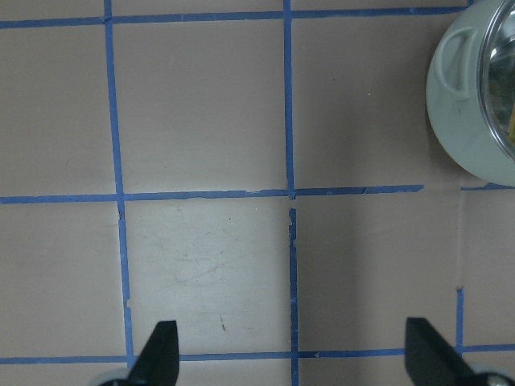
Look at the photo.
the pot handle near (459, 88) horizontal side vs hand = right
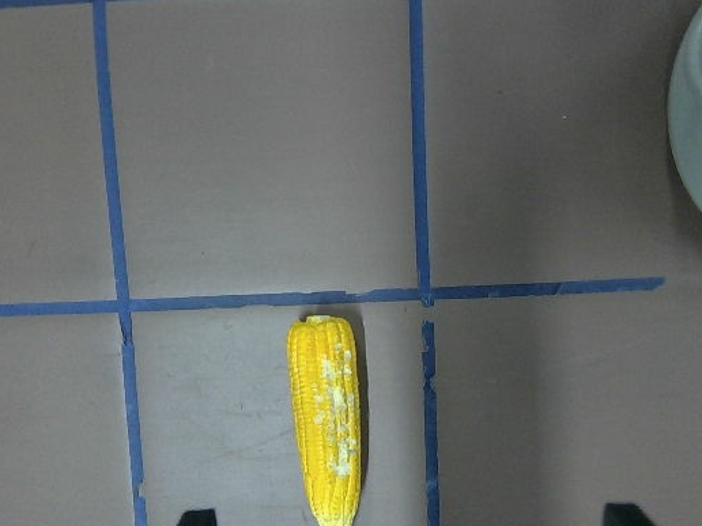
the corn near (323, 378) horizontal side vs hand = left
